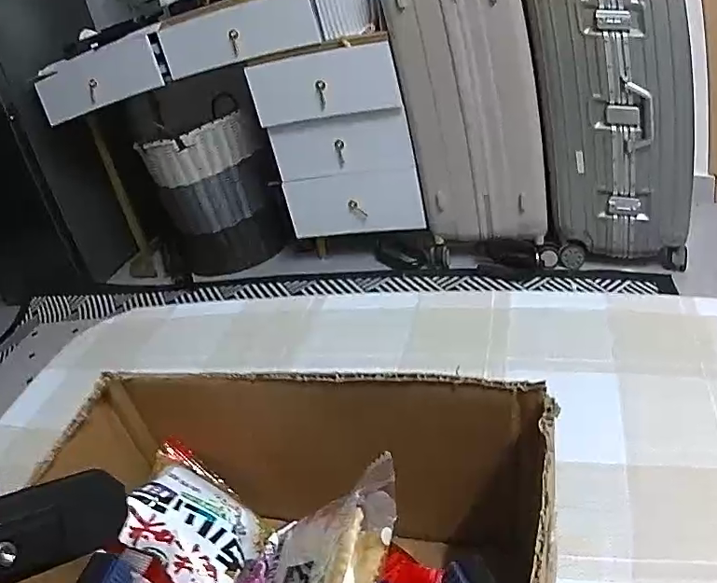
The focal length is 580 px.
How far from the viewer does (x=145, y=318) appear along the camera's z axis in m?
0.547

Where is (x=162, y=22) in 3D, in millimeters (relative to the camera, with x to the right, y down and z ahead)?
(-468, -722, 1312)

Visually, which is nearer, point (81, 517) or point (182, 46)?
point (81, 517)

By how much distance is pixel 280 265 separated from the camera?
168.5cm

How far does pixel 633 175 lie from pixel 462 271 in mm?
510

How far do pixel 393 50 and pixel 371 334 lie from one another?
39.56 inches

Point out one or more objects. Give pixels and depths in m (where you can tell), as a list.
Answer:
- open cardboard box (530, 487)
- white-and-red noodle snack bag (195, 524): 0.186 m

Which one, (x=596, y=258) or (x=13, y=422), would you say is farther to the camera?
(x=596, y=258)

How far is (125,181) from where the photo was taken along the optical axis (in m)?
1.711

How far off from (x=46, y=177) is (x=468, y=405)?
1801mm

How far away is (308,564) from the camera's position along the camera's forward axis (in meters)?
0.147

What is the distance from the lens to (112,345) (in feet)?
1.664

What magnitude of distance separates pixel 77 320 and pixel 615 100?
5.454 feet

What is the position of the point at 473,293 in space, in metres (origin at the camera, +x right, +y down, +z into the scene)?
(0.092, -0.001, 0.456)

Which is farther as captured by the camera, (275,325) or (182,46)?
(182,46)

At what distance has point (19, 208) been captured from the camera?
1.697m

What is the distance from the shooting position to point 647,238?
132.9 cm

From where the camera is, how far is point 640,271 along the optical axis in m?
1.389
